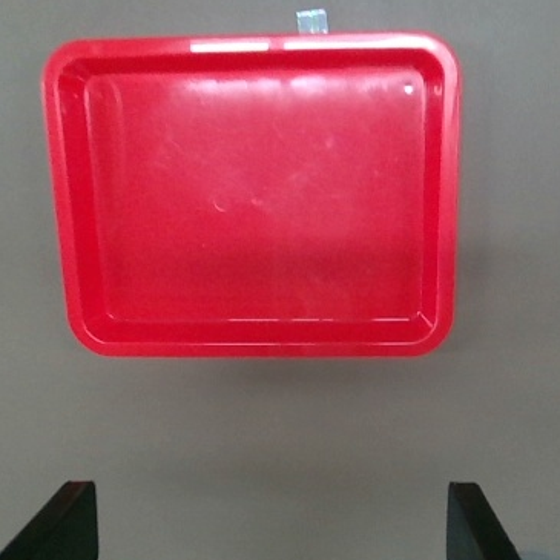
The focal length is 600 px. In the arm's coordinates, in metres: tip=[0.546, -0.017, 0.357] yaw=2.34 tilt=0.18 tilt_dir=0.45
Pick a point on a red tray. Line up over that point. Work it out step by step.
Red tray: at (256, 186)
Spot straight below the gripper: (322, 235)
Gap right in the picture ≈ -0.054 m
Gap up in the picture ≈ 0.043 m
Picture right, in the arm's axes = (cos(yaw), sin(yaw)) = (cos(2.34), sin(2.34)) = (-0.696, 0.718)
Picture up, in the arm's axes = (-sin(yaw), cos(yaw)) = (-0.718, -0.696)
Move = gap right × picture right + gap up × picture up = -0.054 × (-0.696, 0.718) + 0.043 × (-0.718, -0.696) = (0.007, -0.069) m
New position = tip + move = (0.546, -0.017) + (0.007, -0.069) = (0.553, -0.086) m
Distance to move = √(0.007² + (-0.069)²) = 0.069 m
Lined up before the move (within 0.02 m)? 0.069 ≥ 0.02, so no
